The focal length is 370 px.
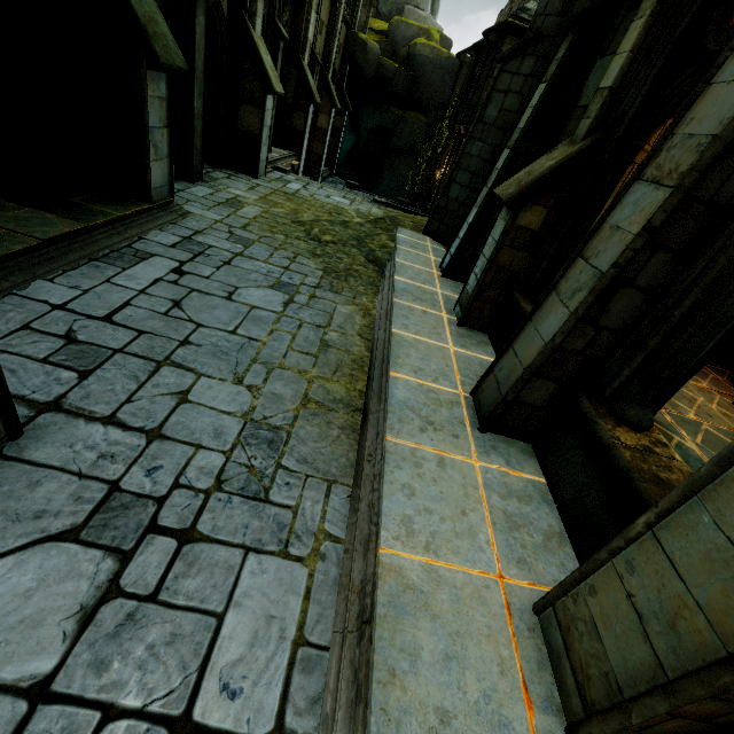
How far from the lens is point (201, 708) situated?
6.39 feet

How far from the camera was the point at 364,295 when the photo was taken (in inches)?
271

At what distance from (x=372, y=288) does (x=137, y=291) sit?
13.1ft

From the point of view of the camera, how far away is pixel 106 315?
428cm

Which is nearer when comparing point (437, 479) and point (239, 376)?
point (437, 479)

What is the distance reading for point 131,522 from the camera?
257 cm

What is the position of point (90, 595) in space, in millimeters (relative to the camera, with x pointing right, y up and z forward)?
(-1652, -1365, 2189)

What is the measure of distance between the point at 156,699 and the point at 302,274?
598cm

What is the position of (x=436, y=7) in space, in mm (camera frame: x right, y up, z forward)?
(7173, 37167, 37938)

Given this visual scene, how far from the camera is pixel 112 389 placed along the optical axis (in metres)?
3.46

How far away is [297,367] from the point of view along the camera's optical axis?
4.53 m

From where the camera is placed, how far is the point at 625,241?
9.83ft

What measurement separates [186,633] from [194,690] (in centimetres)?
29

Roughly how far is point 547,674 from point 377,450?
1976mm

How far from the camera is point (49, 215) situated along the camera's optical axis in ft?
17.0

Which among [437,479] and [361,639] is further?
[437,479]

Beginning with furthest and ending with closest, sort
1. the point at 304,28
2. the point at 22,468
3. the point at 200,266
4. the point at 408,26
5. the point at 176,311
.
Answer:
the point at 408,26, the point at 304,28, the point at 200,266, the point at 176,311, the point at 22,468

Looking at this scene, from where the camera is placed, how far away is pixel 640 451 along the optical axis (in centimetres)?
299

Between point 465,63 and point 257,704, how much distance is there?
110ft

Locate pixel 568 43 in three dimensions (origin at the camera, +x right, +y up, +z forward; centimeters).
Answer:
(331, 533, 604)

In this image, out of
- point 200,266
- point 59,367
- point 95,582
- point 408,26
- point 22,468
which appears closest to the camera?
point 95,582

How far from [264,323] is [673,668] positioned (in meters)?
4.87

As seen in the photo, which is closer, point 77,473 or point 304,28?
point 77,473
